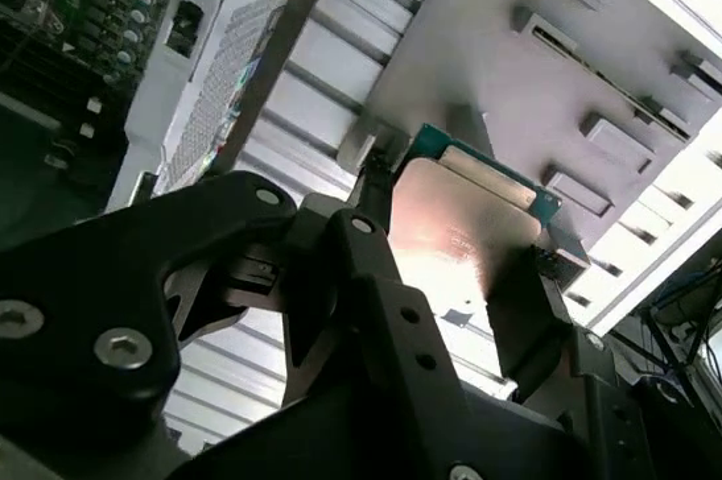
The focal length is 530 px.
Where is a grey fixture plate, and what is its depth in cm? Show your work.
Position in the image: (465, 53)
Edges: (422, 4), (676, 153)
Size in the image = √((676 − 422)² + (153 − 4)²) = 294 px
Real size ≈ 21.5 cm
Depth = focal length × real size / size in the image = 530 × 21.5 / 294 = 38.8 cm
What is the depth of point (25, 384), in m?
0.055
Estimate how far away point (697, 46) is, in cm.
34.9
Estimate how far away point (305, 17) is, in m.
0.333
